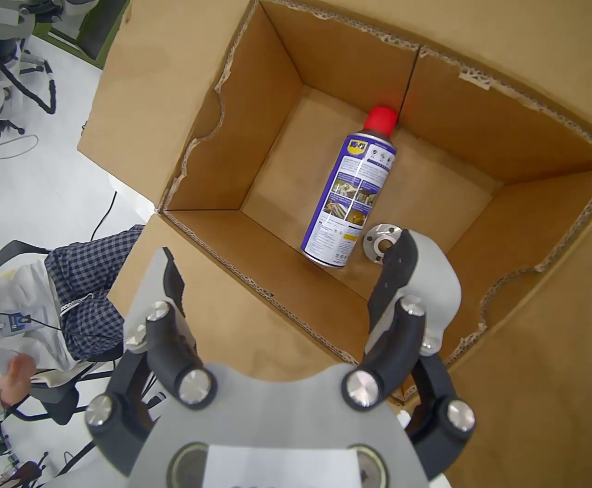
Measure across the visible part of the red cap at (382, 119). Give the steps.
True span ≈ 3.3 cm
Endpoints: (368, 116), (395, 123)
Span in the image = √((395 − 368)² + (123 − 116)²) = 28 px
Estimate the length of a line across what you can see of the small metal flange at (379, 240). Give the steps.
True span ≈ 5.5 cm
Endpoints: (367, 257), (391, 224)
Span in the image = √((391 − 367)² + (257 − 224)²) = 41 px
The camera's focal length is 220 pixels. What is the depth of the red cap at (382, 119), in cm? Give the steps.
Distance = focal length × true span ÷ span in the image = 220 × 3.3 ÷ 28 = 25.9 cm
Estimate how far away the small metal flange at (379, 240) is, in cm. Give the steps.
Distance = focal length × true span ÷ span in the image = 220 × 5.5 ÷ 41 = 29.5 cm
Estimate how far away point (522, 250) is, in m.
0.155
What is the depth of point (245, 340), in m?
0.204
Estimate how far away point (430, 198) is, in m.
0.275
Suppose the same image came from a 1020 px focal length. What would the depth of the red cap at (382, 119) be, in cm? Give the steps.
Distance = focal length × true span ÷ span in the image = 1020 × 3.3 ÷ 28 = 120.2 cm
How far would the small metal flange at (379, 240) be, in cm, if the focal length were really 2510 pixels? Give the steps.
Distance = focal length × true span ÷ span in the image = 2510 × 5.5 ÷ 41 = 336.7 cm
